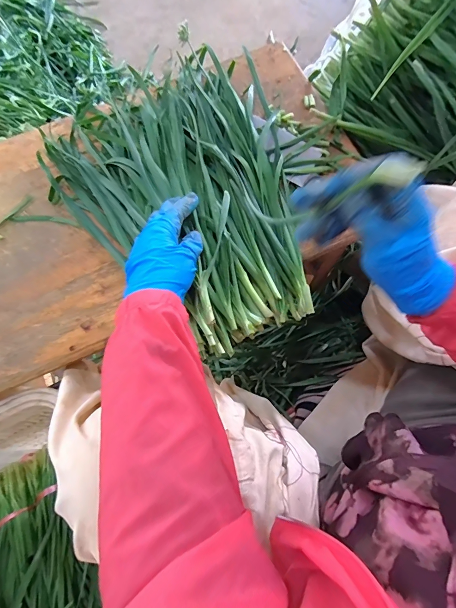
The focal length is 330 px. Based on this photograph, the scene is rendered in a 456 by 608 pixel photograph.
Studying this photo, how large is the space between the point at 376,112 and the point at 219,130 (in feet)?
0.89

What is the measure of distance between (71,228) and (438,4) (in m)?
0.65

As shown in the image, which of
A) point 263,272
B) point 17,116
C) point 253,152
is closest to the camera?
point 263,272

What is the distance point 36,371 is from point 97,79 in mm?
1015

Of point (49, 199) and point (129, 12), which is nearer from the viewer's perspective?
point (49, 199)

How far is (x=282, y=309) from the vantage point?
16.34 inches

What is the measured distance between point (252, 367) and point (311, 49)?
1.04 meters

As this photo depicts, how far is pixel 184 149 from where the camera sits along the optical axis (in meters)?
0.46

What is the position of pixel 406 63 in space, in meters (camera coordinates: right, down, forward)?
(0.265, -0.356, 0.497)

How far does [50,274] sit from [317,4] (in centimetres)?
130.3

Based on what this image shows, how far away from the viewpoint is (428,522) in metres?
0.23

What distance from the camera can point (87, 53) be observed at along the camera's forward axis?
107.2cm

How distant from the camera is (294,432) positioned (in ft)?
1.39

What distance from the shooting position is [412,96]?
52.6 cm

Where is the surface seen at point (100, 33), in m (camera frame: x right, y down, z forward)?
(-0.431, -0.917, 1.135)

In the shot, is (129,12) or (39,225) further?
(129,12)

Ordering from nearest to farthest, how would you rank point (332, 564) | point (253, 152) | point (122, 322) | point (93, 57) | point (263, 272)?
1. point (332, 564)
2. point (122, 322)
3. point (263, 272)
4. point (253, 152)
5. point (93, 57)

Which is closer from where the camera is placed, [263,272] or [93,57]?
[263,272]

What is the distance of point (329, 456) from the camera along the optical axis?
0.50 metres

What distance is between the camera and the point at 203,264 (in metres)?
0.40

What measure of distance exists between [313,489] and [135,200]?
0.41 m

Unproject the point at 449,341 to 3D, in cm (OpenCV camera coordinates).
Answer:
(20.4, 3.4, 30.9)

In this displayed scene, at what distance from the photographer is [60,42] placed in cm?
107.3
